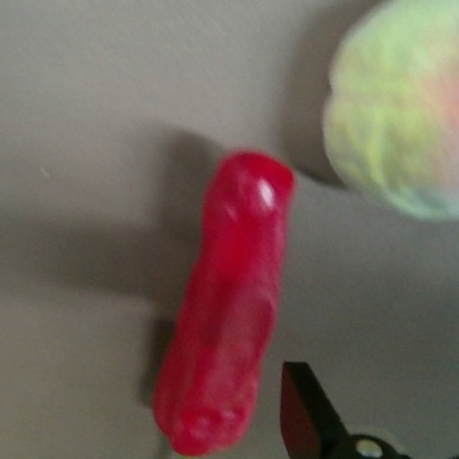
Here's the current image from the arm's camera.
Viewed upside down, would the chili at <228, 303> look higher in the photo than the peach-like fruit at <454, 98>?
Yes
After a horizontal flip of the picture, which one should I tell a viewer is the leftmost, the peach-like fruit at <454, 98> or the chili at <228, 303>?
The peach-like fruit
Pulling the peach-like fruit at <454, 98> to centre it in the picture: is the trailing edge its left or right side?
Right
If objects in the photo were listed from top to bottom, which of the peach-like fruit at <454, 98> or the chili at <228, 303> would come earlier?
The peach-like fruit
